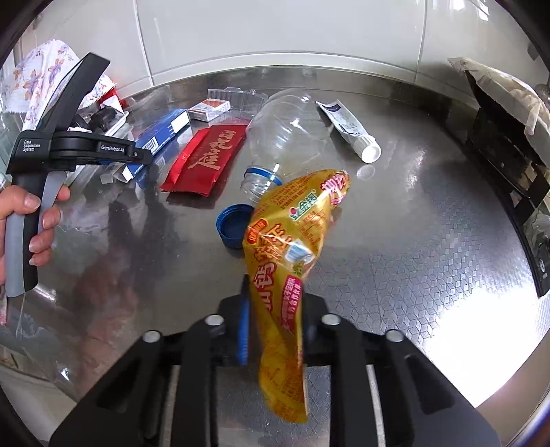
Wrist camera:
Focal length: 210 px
Q1. What's the length of the vector from point <226, 250> to point <323, 279> (meters)? Reply in plain English.
A1. Measured in 3D, the distance from point <226, 250> to point <323, 279> is 0.069 m.

Q2. quick check: point <311, 177> or point <427, 194> closer to cam? Reply in plain English.
A2. When point <311, 177> and point <427, 194> are compared by distance to the camera, the closer is point <311, 177>.

Q3. Tell me the distance between point <427, 194> and point <305, 182>. (Unit: meters) Reply in plain English.
A3. The actual distance between point <427, 194> and point <305, 182> is close to 0.140 m.

Q4. depth of point <305, 182>
(Unit: meters) Reply in plain English.
A4. The estimated depth of point <305, 182> from the camera is 0.136 m.

Q5. Given 0.31 m, is point <323, 279> nearer the camera than that? True or false?
A5. true

Q6. How far is point <188, 157> located from point <202, 235> (meters)? Reply in plain English.
A6. Straight-line distance, point <188, 157> to point <202, 235>: 0.091 m.

Q7. Say how much deeper point <188, 157> sits than point <226, 250>. (Unit: meters) Reply in plain English.
A7. The depth offset of point <188, 157> relative to point <226, 250> is 0.047 m.

